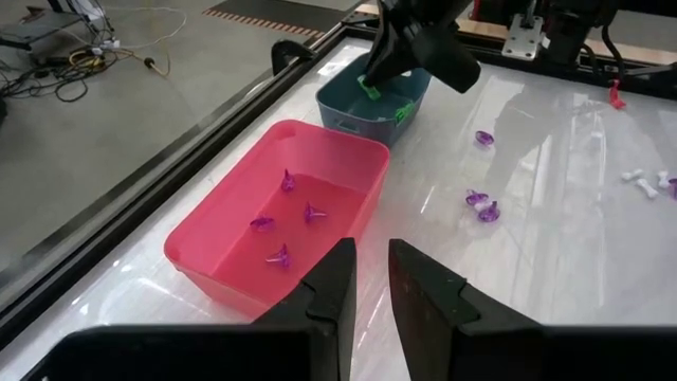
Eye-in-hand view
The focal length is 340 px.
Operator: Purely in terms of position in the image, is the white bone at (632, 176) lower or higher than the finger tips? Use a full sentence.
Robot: In the image, the white bone at (632, 176) appears higher than the finger tips.
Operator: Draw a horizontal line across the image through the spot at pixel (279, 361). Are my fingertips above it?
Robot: Yes.
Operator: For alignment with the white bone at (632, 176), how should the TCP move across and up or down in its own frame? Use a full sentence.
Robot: Move 31.7 cm to the right and 5.7 cm down.
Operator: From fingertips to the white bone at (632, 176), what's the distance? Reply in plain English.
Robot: Distance from the fingertips to the white bone at (632, 176): 42.2 cm.
